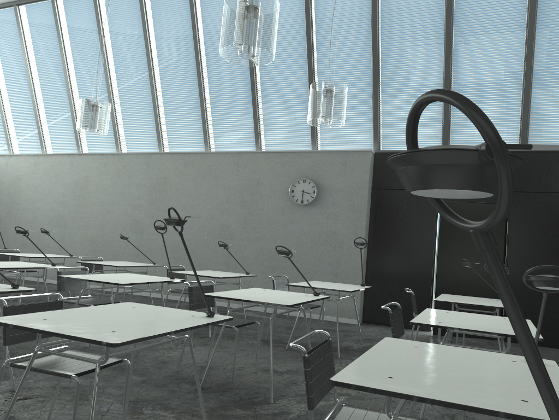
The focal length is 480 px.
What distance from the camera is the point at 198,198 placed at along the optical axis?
8181 mm

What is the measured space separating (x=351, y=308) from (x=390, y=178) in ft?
6.48

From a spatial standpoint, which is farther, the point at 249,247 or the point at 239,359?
the point at 249,247

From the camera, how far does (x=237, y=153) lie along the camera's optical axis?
800cm

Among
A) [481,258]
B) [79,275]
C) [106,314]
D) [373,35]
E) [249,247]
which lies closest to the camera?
[106,314]

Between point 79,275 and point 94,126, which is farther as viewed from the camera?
point 94,126

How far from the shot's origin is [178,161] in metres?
8.44

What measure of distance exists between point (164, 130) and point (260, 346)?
5.11 m

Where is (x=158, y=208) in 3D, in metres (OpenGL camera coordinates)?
(-2.12, 0.02, -8.48)

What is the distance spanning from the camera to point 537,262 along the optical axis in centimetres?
629

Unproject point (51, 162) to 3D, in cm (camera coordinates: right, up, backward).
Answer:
(-454, 94, -965)

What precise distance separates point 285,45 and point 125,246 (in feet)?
14.6

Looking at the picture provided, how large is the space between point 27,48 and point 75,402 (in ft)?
30.9

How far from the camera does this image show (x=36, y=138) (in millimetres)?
10041

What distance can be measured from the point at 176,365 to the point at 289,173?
13.6 ft

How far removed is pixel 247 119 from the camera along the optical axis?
317 inches

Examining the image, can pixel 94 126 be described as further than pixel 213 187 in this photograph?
No

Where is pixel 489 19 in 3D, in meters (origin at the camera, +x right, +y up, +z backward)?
(2.76, 2.50, -6.37)

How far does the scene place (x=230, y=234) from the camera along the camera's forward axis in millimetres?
7860

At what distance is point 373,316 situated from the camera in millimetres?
7059

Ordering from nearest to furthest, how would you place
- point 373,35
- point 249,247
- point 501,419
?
point 501,419
point 373,35
point 249,247

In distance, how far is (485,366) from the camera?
5.97 feet

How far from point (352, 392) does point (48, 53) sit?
879 cm
